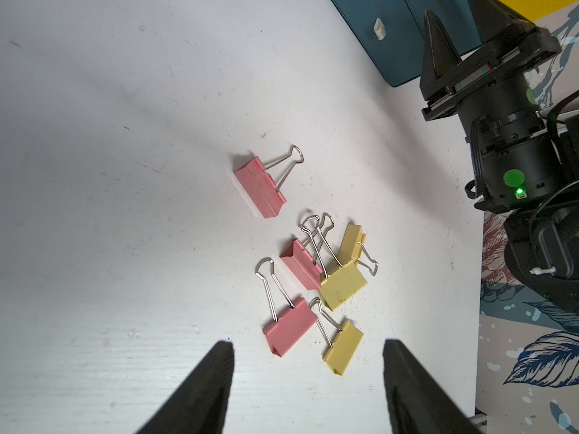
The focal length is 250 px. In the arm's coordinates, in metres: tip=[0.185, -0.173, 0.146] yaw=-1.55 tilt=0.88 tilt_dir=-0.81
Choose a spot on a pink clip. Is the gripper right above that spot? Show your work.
Pink clip: at (256, 181)
Going straight down, the gripper lands at: (197, 288)
Gap right in the picture ≈ 0.044 m
Gap up in the picture ≈ 0.085 m
Picture right, in the arm's axes = (cos(yaw), sin(yaw)) = (cos(-1.55), sin(-1.55)) = (0.021, -1.000)
Picture up, in the arm's axes = (-sin(yaw), cos(yaw)) = (1.000, 0.021)
Move = gap right × picture right + gap up × picture up = 0.044 × (0.021, -1.000) + 0.085 × (1.000, 0.021) = (0.086, -0.042) m
New position = tip + move = (0.185, -0.173) + (0.086, -0.042) = (0.271, -0.215) m
Distance to move = √(0.086² + (-0.042)²) = 0.096 m
Lined up (within 0.02 m)? 0.096 ≥ 0.02, so no
